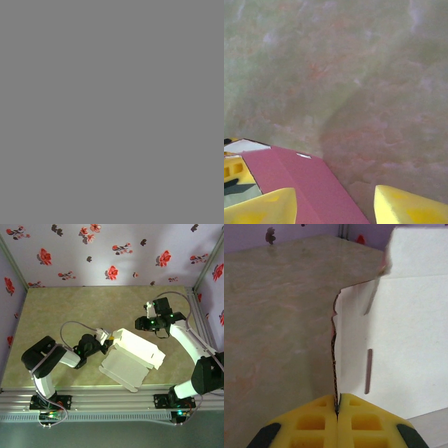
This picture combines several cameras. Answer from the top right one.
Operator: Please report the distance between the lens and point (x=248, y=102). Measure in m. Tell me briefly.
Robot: The depth of point (x=248, y=102) is 0.353 m.
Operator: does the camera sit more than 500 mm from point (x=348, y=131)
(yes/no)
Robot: no
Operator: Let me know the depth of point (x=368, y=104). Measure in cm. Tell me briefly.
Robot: Point (x=368, y=104) is at a depth of 25.7 cm.
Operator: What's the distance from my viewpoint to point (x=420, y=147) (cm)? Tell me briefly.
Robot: The distance from the camera to point (x=420, y=147) is 22.6 cm.
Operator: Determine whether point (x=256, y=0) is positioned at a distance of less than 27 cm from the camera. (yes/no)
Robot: no
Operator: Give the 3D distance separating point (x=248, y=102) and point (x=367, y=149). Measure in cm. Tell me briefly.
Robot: Measured in 3D, the distance from point (x=248, y=102) to point (x=367, y=149) is 22.4 cm.
